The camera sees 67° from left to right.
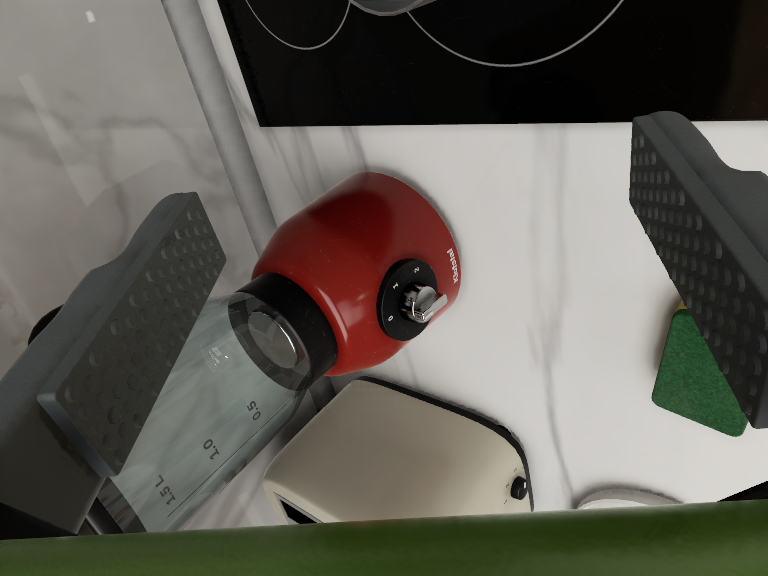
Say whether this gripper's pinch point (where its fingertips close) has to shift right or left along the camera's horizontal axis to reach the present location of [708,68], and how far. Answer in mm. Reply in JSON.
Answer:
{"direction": "right", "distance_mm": 183}

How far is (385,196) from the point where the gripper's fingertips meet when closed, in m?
0.376

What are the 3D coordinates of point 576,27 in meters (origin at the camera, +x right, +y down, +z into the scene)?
(0.123, -0.167, 0.372)

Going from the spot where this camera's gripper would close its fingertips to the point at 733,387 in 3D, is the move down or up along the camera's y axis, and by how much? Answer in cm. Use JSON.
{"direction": "down", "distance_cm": 3.8}

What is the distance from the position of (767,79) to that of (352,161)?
35.5cm

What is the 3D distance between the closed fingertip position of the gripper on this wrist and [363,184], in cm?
39.4

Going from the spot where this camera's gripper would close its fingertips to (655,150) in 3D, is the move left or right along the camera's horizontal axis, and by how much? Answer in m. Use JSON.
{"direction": "right", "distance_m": 0.048}

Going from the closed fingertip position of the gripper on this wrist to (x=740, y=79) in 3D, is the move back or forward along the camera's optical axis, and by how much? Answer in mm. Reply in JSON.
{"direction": "forward", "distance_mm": 186}

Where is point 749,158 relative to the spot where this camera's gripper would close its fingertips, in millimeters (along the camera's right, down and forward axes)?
(217, -56, 209)

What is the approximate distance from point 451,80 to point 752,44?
20.2cm

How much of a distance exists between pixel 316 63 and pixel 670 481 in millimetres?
502

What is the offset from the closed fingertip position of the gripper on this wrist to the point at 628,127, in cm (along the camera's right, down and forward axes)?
(15.8, -8.5, 24.6)

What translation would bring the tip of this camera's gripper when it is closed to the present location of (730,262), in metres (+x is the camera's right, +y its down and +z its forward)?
(0.046, 0.019, -0.058)

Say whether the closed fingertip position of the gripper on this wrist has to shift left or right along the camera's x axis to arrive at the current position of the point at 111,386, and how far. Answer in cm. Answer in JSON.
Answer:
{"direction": "left", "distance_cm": 5.6}

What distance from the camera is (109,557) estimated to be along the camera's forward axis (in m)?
0.051

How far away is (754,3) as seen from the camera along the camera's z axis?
1.012 ft

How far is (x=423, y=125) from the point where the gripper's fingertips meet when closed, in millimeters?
375

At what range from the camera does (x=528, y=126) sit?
1.432 ft

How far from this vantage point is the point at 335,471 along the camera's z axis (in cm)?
63.3

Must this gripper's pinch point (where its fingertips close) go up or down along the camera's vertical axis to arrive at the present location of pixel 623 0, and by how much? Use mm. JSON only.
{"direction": "up", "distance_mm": 149}
